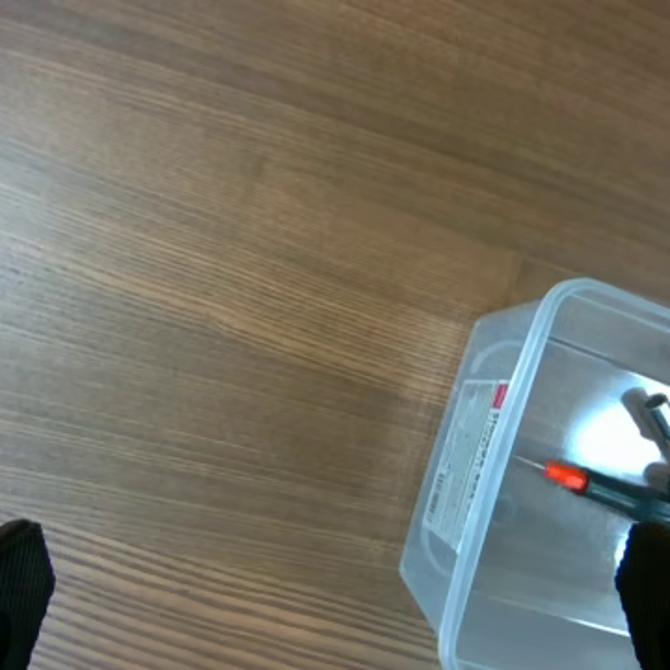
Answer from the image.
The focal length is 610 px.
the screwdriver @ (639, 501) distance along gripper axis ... 0.219 metres
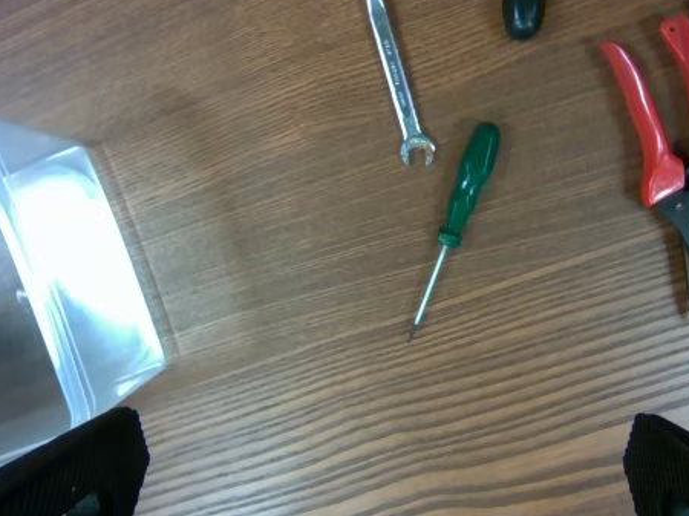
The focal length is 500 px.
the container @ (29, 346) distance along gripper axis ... 0.210 metres
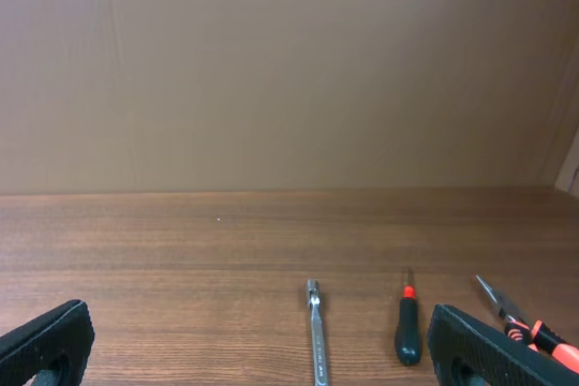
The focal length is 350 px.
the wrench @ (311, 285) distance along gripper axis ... 0.227 metres
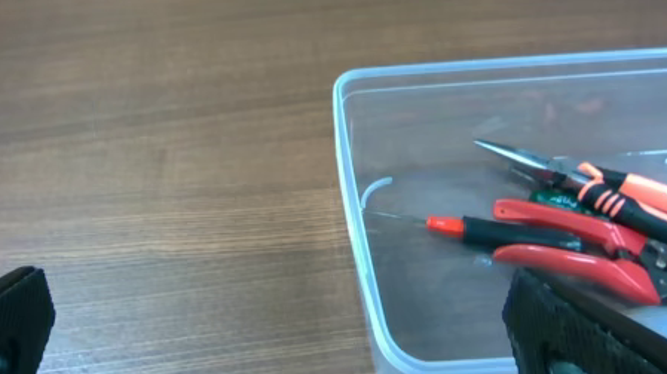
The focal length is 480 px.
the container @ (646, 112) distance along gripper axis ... 0.245 metres
